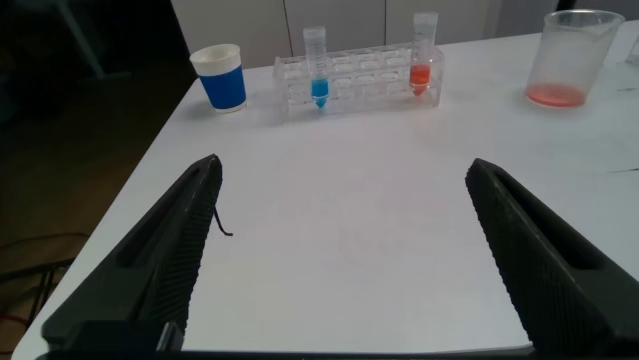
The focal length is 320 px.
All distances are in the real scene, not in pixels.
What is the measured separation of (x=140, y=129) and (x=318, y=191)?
2226 millimetres

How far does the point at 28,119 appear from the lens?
251.1 cm

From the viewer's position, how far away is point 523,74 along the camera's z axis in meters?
0.514

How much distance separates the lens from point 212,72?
1.593ft

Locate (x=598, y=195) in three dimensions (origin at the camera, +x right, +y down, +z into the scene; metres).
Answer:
(0.279, 0.016, 0.313)

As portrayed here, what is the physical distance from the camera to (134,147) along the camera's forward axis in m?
2.035

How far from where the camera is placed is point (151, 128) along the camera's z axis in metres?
2.200

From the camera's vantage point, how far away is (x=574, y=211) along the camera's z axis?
11.87 inches

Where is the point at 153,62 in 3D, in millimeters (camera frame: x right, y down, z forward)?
(-1604, -1165, 3214)

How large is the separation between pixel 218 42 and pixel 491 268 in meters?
1.267

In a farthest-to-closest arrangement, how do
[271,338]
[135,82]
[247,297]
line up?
[135,82]
[247,297]
[271,338]

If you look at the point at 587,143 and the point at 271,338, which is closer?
the point at 271,338

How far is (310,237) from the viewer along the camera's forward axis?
0.317 m

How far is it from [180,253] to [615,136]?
49.1 cm

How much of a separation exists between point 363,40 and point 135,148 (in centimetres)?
155.3

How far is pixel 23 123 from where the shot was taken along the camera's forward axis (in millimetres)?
2481

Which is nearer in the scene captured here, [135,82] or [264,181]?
[264,181]

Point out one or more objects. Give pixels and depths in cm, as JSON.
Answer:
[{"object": "blue tube", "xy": [319, 65], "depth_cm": 44.6}]
